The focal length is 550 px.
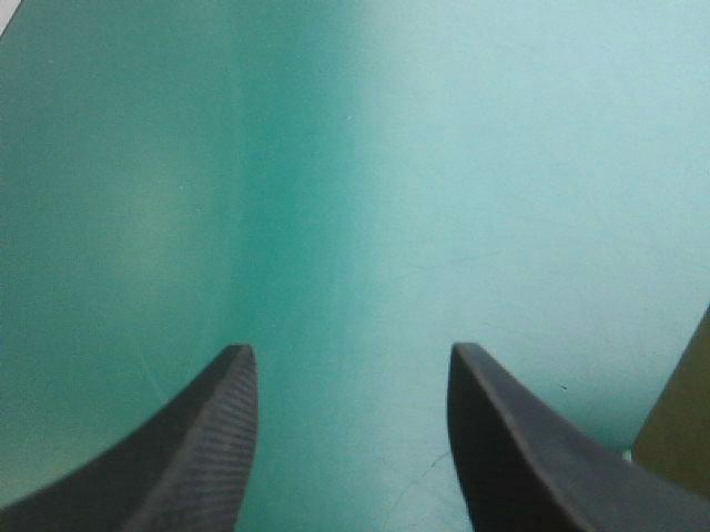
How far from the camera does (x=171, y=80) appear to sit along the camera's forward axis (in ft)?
1.284

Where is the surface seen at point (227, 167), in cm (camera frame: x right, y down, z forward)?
(-8.0, -4.7, 35.9)

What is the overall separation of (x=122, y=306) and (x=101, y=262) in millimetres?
32

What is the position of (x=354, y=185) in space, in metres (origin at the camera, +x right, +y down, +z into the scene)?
(0.003, -0.035, 0.358)

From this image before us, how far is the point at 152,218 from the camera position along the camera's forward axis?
33.9 cm

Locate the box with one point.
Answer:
(682,431)

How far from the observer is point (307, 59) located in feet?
1.337

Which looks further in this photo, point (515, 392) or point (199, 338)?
point (199, 338)

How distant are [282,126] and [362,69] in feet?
0.258

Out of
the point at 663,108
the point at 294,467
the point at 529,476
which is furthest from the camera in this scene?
the point at 663,108

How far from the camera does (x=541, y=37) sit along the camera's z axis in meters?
0.431

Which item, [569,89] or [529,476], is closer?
[529,476]

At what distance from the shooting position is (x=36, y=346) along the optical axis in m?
0.299

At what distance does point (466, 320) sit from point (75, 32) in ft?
1.138

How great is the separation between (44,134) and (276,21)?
0.605 feet

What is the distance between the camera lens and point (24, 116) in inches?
14.59

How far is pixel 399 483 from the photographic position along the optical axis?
0.276m

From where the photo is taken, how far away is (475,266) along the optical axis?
0.334 m
